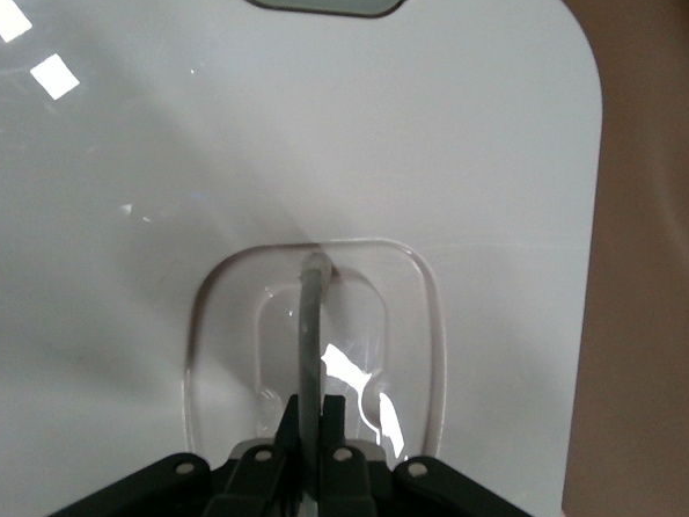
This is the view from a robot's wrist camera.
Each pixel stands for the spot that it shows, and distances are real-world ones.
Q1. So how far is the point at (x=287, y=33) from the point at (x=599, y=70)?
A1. 0.40m.

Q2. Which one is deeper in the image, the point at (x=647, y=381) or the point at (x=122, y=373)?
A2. The point at (x=647, y=381).

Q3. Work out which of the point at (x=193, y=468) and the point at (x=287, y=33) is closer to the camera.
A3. The point at (x=193, y=468).

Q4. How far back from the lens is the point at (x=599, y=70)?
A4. 0.46m.

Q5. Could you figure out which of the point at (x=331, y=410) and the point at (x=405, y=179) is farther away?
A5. The point at (x=405, y=179).

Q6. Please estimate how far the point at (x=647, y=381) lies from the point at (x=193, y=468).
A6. 0.63m.

